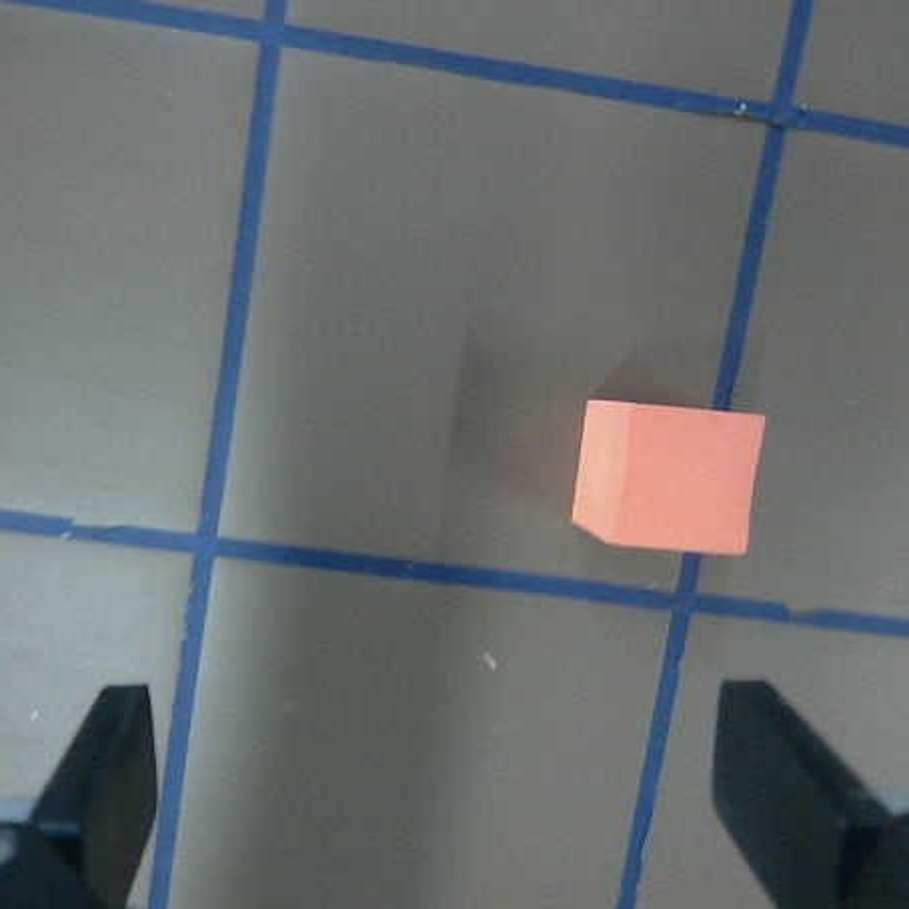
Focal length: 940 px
Question: How distant is the orange block at (665, 471) from the gripper fingertips?
Answer: Roughly 27.6cm.

